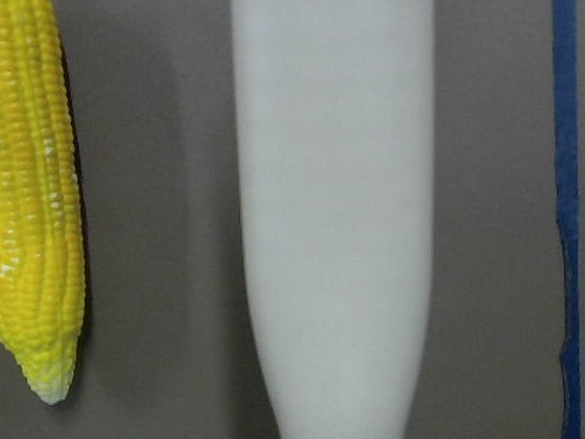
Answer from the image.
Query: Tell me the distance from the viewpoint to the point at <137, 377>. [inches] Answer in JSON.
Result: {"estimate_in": 12.4}
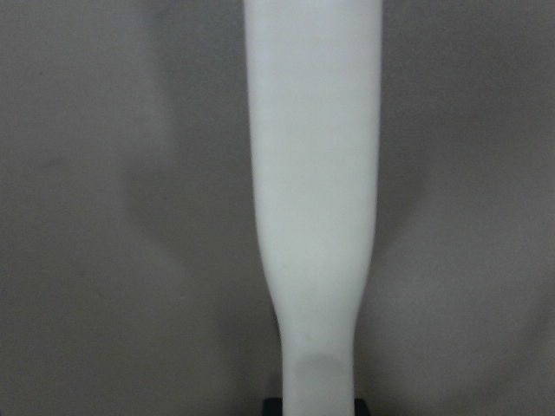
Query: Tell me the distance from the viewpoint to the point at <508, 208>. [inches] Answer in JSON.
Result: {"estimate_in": 7.4}
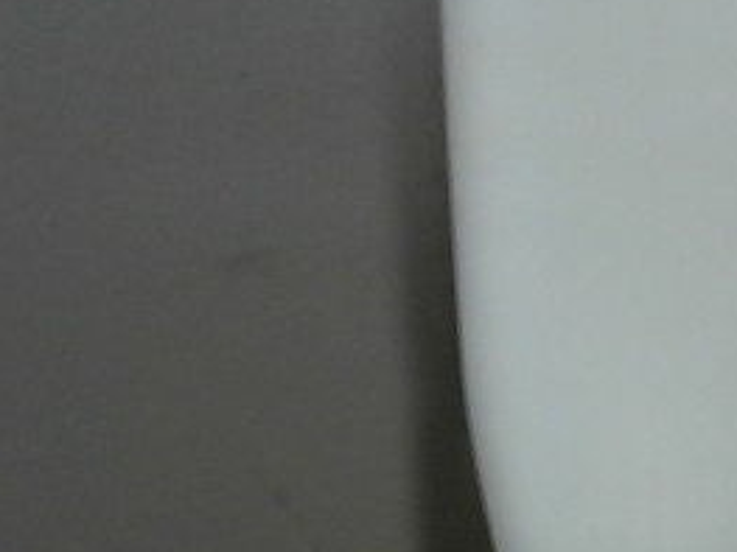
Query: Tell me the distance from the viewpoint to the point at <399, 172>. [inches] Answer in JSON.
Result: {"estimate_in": 11.5}
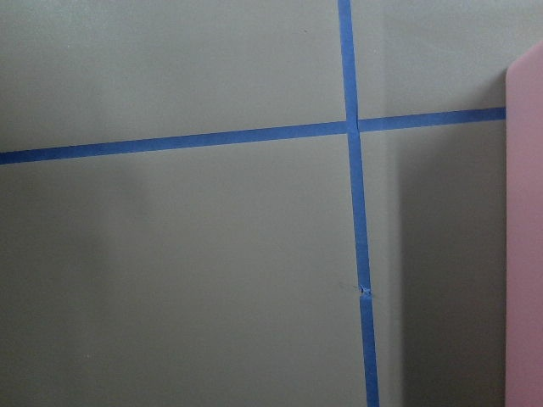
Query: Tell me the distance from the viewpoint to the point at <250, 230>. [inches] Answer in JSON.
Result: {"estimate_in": 12.8}
